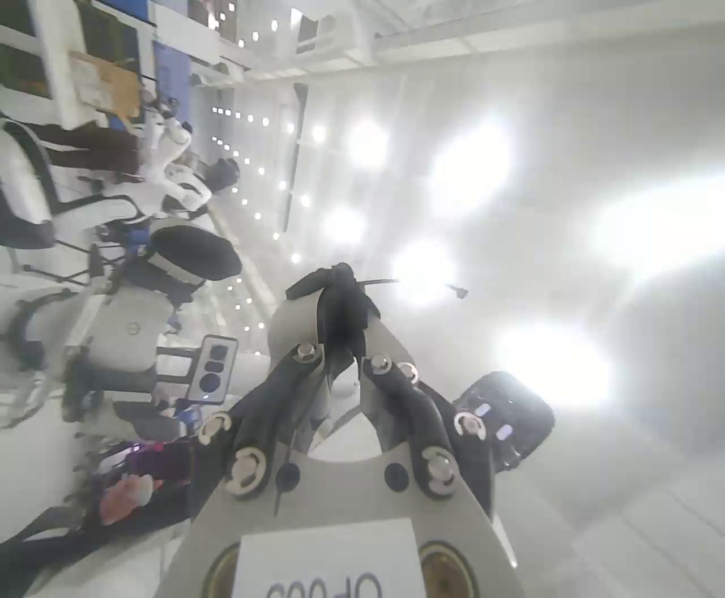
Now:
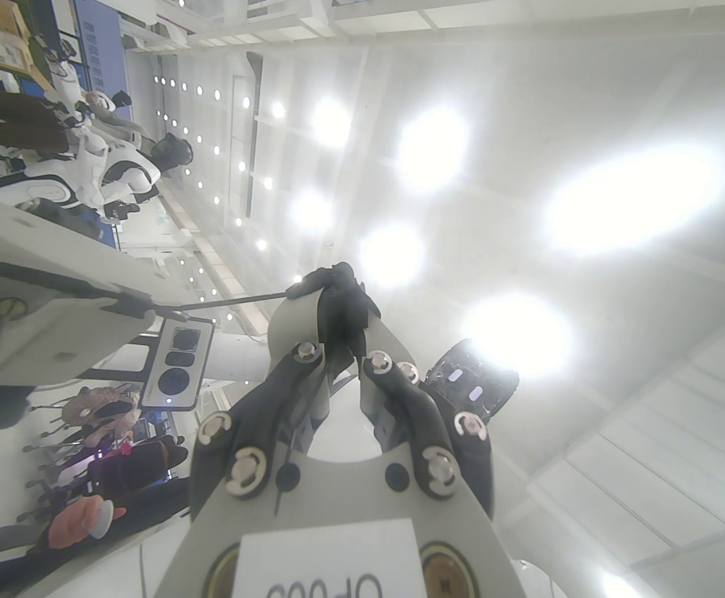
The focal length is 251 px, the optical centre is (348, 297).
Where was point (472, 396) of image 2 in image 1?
[500, 435]
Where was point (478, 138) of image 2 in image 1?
[518, 157]
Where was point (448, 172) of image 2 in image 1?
[485, 191]
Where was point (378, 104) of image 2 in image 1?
[414, 126]
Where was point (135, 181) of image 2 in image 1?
[190, 200]
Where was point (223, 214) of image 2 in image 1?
[263, 229]
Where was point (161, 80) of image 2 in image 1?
[218, 110]
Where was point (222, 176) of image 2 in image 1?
[264, 194]
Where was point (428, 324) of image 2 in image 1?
[459, 347]
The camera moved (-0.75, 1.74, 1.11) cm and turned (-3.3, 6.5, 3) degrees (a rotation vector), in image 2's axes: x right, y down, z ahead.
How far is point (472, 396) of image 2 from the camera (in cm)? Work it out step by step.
In image 1: (500, 435)
Lens distortion: small
Without the rotation = (500, 435) rotated by (3.3, -6.5, -3) degrees = (466, 403)
Parallax in y = 403 - 396 = 7 px, too small to triangulate
Depth by eye: about 51.9 cm
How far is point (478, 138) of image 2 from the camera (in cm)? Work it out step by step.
In image 1: (518, 157)
Lens distortion: small
Without the rotation = (518, 157) rotated by (3.3, -6.5, -3) degrees = (477, 140)
Parallax in y = 140 - 138 = 2 px, too small to triangulate
Depth by eye: about 359.9 cm
